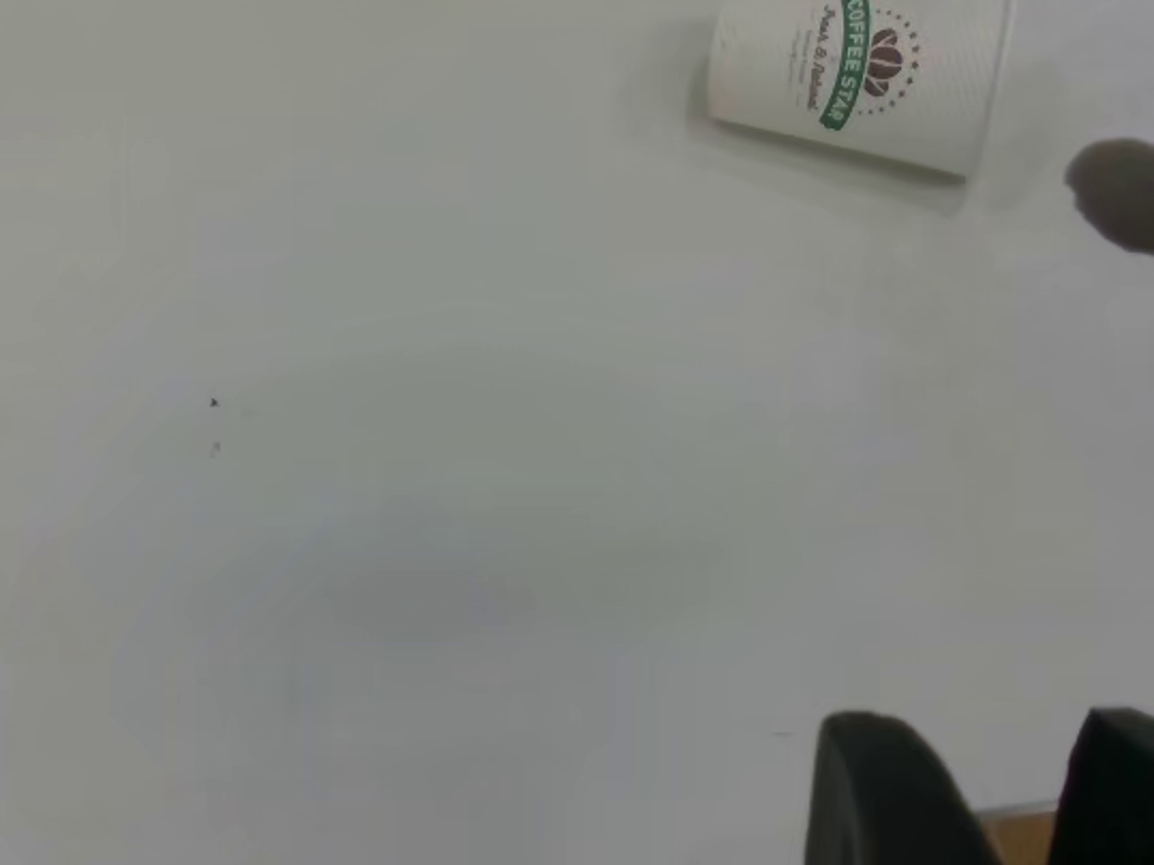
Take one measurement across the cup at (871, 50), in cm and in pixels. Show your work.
True span: about 12.0 cm
Edges: (721, 16), (996, 79)
Apparent span = sqrt((996 - 721)^2 + (79 - 16)^2) = 282 px
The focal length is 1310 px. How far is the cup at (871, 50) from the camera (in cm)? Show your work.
Depth = focal length * true span / apparent span = 1310 * 12.0 / 282 = 55.7 cm
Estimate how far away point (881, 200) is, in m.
0.585
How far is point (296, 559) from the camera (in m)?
0.523
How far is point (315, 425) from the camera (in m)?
0.548
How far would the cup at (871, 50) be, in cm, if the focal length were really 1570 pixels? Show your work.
Depth = focal length * true span / apparent span = 1570 * 12.0 / 282 = 66.8 cm
